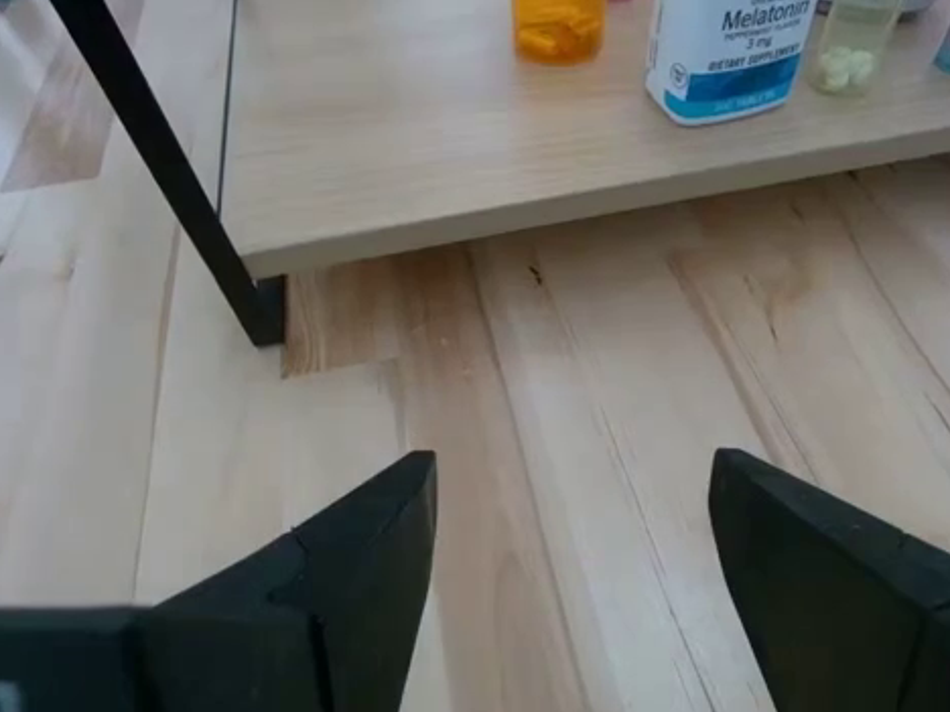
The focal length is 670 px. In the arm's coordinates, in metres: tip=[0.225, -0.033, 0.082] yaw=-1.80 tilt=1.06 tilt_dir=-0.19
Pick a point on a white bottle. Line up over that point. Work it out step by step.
White bottle: pixel (725, 45)
Going straight down, the gripper lands at: (582, 655)
Offset right in the image: about 0.054 m
Offset up in the image: about 0.166 m
Image right, in the arm's axes = (cos(yaw), sin(yaw)) = (cos(-1.80), sin(-1.80)) = (-0.227, -0.974)
Image up, in the arm's axes = (-sin(yaw), cos(yaw)) = (0.974, -0.227)
Move = offset right * image right + offset up * image up = 0.054 * (-0.227, -0.974) + 0.166 * (0.974, -0.227) = (0.149, -0.090) m
Target = tip + move = (0.225, -0.033) + (0.149, -0.090) = (0.374, -0.123) m
Length of the move = sqrt(0.149^2 + (-0.090)^2) = 0.174 m
Lined up before the move (within 0.02 m)? 0.174 >= 0.02, so no
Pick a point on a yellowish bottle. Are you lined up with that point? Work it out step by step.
Yellowish bottle: pixel (573, 47)
Going straight down, the gripper lands at: (582, 655)
Offset right in the image: about 0.006 m
Offset up in the image: about 0.221 m
Image right, in the arm's axes = (cos(yaw), sin(yaw)) = (cos(-1.80), sin(-1.80)) = (-0.227, -0.974)
Image up, in the arm's axes = (-sin(yaw), cos(yaw)) = (0.974, -0.227)
Move = offset right * image right + offset up * image up = 0.006 * (-0.227, -0.974) + 0.221 * (0.974, -0.227) = (0.214, -0.056) m
Target = tip + move = (0.225, -0.033) + (0.214, -0.056) = (0.439, -0.089) m
Length of the move = sqrt(0.214^2 + (-0.056)^2) = 0.221 m
Lined up (within 0.02 m)? 0.221 >= 0.02, so no
